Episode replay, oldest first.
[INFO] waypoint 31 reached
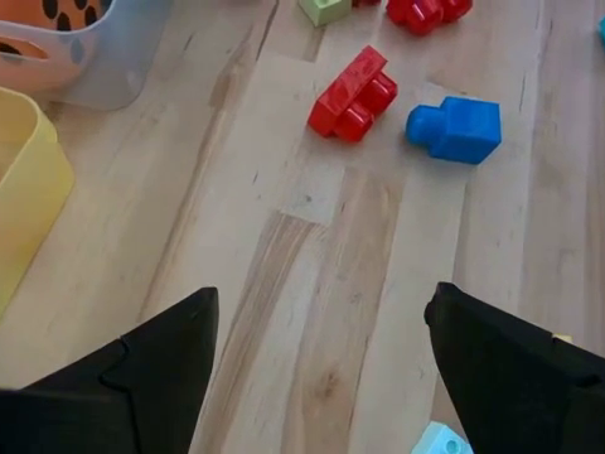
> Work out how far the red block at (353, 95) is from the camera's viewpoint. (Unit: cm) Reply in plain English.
Along the camera's viewing axis, the red block at (353, 95) is 28 centimeters out.
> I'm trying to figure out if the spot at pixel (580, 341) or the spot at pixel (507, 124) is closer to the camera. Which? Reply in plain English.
Comparing the spot at pixel (580, 341) and the spot at pixel (507, 124), the smaller distance from the camera belongs to the spot at pixel (580, 341).
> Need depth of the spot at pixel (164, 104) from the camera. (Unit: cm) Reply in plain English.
The distance between the lens and the spot at pixel (164, 104) is 30 centimeters.
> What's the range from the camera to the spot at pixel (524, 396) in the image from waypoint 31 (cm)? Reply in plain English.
The picture puts the spot at pixel (524, 396) in the image from waypoint 31 at a depth of 7 centimeters.
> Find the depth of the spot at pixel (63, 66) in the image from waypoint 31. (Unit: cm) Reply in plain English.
The camera is separated from the spot at pixel (63, 66) in the image from waypoint 31 by 22 centimeters.
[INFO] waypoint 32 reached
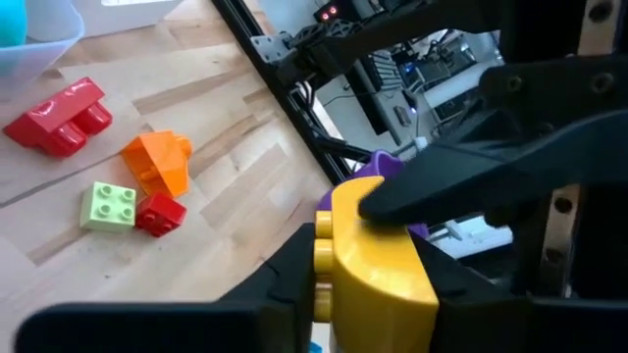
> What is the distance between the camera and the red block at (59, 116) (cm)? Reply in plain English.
Seen from the camera, the red block at (59, 116) lies at a depth of 23 centimeters.
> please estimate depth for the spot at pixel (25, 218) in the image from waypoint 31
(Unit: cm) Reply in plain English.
The spot at pixel (25, 218) in the image from waypoint 31 is at a depth of 23 centimeters.
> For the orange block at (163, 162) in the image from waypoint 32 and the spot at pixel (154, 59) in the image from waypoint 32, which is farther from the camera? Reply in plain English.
Of the two, the orange block at (163, 162) in the image from waypoint 32 and the spot at pixel (154, 59) in the image from waypoint 32, the farther is the spot at pixel (154, 59) in the image from waypoint 32.
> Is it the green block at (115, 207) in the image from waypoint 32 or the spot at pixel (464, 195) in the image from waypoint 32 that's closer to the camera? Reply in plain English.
Comparing the green block at (115, 207) in the image from waypoint 32 with the spot at pixel (464, 195) in the image from waypoint 32, the nearer to the camera is the spot at pixel (464, 195) in the image from waypoint 32.
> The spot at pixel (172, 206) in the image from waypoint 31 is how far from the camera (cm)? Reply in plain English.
The depth of the spot at pixel (172, 206) in the image from waypoint 31 is 27 centimeters.
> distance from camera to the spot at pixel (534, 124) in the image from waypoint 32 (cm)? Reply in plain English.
The camera sees the spot at pixel (534, 124) in the image from waypoint 32 at a depth of 10 centimeters.
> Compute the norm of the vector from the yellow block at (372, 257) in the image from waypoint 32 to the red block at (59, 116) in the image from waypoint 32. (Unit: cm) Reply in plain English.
The actual distance between the yellow block at (372, 257) in the image from waypoint 32 and the red block at (59, 116) in the image from waypoint 32 is close to 26 centimeters.
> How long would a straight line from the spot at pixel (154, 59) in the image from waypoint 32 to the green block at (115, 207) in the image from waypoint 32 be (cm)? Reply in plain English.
The segment joining the spot at pixel (154, 59) in the image from waypoint 32 and the green block at (115, 207) in the image from waypoint 32 has a length of 21 centimeters.
